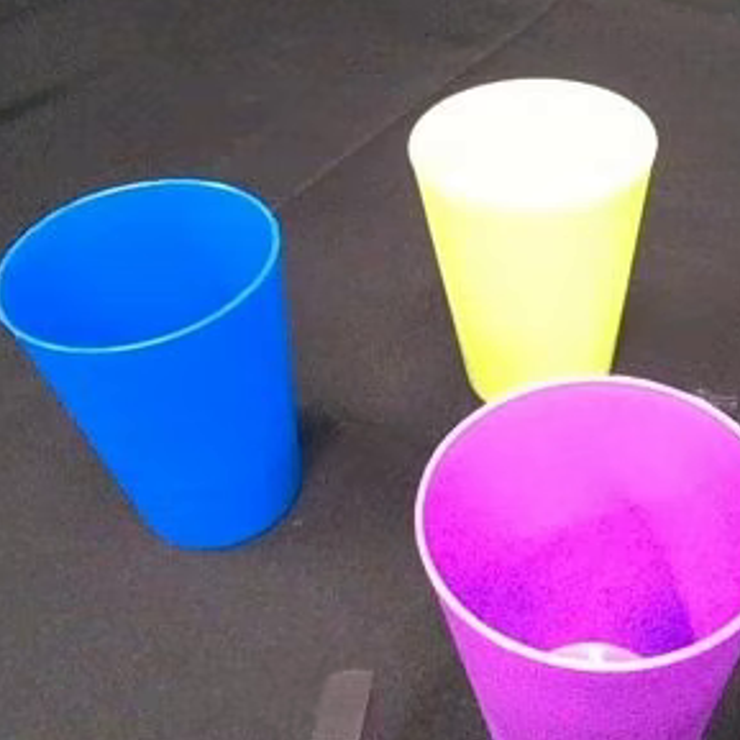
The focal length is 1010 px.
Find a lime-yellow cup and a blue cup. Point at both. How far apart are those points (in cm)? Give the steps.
Lime-yellow cup: pixel (533, 167), depth: about 28.2 cm
Blue cup: pixel (139, 295), depth: about 26.4 cm
Difference in the image plane: about 11.0 cm
Depth difference = 28.2 - 26.4 = 1.8 cm
Distance = sqrt(difference in the image plane^2 + depth difference^2) = sqrt(11.0^2 + 1.8^2) = 11.1 cm
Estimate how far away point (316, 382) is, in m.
0.316
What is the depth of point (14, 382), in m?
0.320
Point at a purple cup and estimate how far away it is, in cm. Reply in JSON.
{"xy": [600, 521], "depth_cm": 21.8}
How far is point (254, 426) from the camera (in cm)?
24.4
